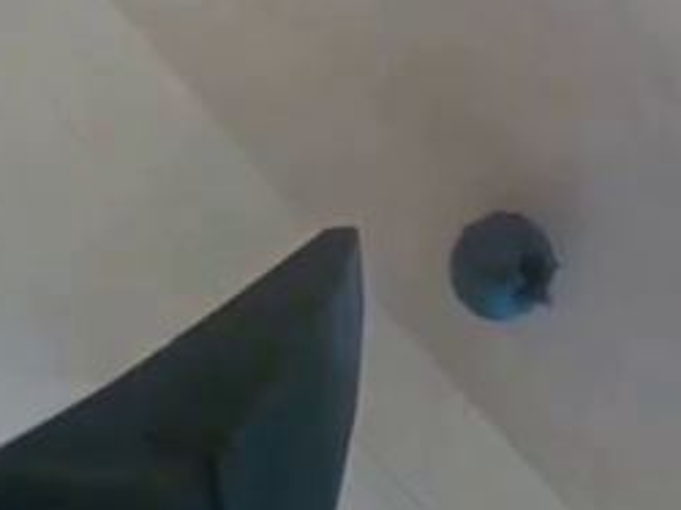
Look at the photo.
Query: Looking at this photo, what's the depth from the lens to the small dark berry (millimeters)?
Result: 126 millimetres.
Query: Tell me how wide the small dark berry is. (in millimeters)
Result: 15 millimetres.
